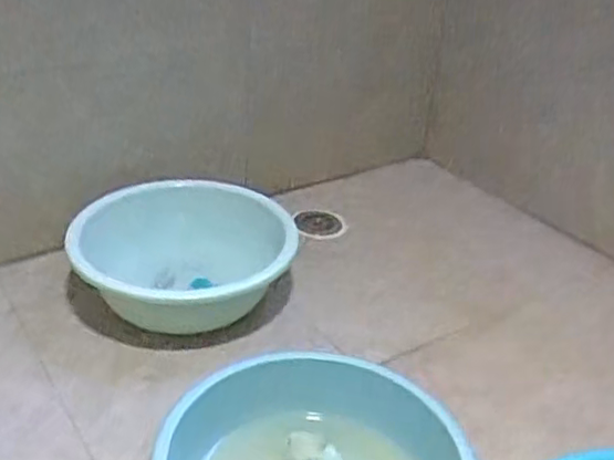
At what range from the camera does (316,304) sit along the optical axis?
43.81 inches

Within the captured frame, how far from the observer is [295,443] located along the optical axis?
0.84m

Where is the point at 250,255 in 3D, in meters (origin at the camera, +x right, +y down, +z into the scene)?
(-0.089, 0.041, 1.123)

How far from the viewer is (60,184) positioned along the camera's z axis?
109.1 centimetres

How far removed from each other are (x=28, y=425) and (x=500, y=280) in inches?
30.61

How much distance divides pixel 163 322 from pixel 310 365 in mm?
256

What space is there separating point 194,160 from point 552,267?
0.68 metres

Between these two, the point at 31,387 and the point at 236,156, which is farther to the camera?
the point at 236,156

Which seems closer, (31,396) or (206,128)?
(31,396)

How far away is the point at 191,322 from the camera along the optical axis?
1.00 m

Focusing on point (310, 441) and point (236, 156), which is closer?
point (310, 441)

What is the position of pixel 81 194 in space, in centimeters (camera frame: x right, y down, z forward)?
(-35.3, -5.6, 111.2)

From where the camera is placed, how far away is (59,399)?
2.991 feet

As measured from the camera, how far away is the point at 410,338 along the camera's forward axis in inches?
43.06

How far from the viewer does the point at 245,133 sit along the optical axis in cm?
122.4

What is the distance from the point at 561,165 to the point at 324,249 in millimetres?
415

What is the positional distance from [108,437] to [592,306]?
2.494 feet

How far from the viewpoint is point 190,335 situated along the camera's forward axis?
1.02 m

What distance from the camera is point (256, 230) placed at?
1094 millimetres

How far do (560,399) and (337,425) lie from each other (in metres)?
0.34

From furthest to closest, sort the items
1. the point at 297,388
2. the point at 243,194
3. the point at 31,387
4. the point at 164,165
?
1. the point at 164,165
2. the point at 243,194
3. the point at 31,387
4. the point at 297,388

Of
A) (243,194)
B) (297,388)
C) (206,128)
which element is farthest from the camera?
(206,128)

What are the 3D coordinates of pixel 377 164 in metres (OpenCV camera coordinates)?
(0.137, -0.128, 1.392)
